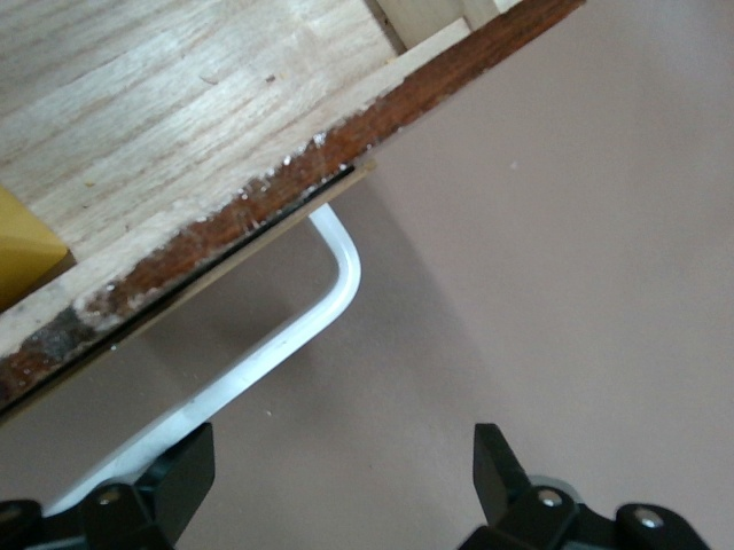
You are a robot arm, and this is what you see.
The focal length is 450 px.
<question>From the gripper's perspective, how far above or below its aim is the yellow block at (31, 249)?</question>
<answer>Move 7.4 cm up.</answer>
<question>Tell me whether the yellow block at (31, 249) is left or right of the end effector.</question>
<answer>Left, no doubt.</answer>
